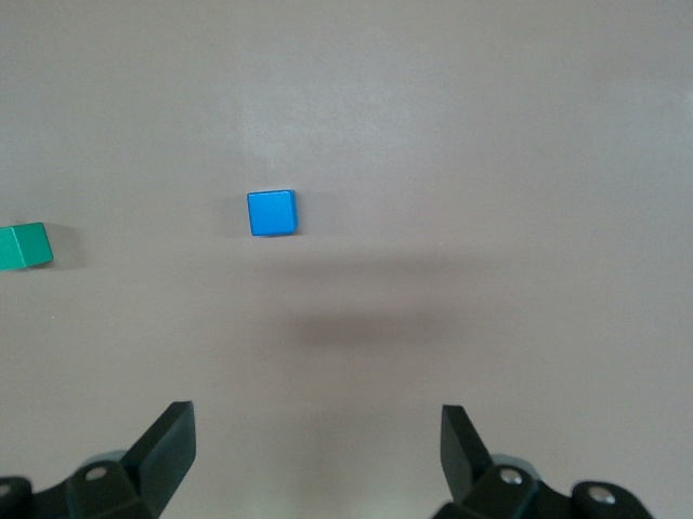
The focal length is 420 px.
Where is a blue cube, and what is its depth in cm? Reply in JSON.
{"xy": [272, 213], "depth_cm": 48.8}
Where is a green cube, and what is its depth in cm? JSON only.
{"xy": [25, 245], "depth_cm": 49.5}
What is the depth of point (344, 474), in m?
0.600
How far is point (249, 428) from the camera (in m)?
0.585
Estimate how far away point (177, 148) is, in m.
0.513
